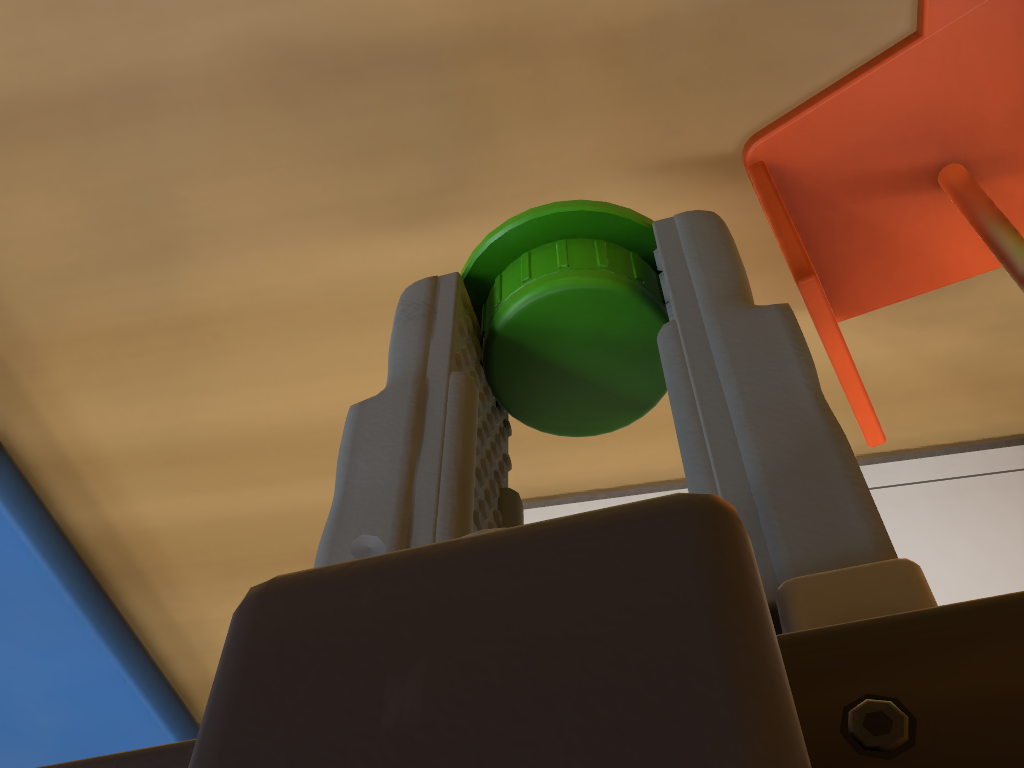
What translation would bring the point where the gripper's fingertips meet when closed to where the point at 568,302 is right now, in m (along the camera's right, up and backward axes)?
(-0.002, 0.001, 0.016)

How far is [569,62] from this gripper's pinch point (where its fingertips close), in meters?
0.08

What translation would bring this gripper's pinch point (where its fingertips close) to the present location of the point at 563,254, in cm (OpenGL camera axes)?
(-0.3, 0.9, 1.2)

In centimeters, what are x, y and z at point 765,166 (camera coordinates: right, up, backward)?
(5.6, 4.8, -21.6)

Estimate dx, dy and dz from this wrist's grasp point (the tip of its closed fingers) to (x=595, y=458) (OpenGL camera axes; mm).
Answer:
(13, -32, -120)

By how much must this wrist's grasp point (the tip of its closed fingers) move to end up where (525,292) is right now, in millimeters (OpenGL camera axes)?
(-8, 3, 16)

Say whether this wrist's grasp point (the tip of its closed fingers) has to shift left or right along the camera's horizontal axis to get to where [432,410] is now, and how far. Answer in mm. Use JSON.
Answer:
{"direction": "left", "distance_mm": 20}

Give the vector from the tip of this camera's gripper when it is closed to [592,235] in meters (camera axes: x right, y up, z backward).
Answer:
(0.002, 0.012, 0.008)

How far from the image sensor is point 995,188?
0.22 m

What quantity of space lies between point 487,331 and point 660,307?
26 millimetres

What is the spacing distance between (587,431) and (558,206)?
3.6 centimetres

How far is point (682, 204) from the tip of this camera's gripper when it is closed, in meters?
0.08

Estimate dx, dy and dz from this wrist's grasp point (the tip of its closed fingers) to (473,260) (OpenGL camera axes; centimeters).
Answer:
(-1.6, 0.9, 0.5)

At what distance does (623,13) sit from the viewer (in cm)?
20.4

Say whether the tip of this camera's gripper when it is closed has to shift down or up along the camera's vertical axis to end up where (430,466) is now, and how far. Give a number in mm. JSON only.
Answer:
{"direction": "down", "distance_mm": 20}

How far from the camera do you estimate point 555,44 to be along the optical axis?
20.8 cm

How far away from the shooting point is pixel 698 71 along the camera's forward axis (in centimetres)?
21.1

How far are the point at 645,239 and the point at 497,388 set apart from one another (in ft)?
0.11

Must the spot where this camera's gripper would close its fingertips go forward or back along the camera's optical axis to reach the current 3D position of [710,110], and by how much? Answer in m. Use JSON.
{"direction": "forward", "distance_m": 0.059}

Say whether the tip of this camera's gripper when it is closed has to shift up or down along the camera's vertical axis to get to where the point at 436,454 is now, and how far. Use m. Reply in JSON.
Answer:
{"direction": "down", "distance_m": 0.019}
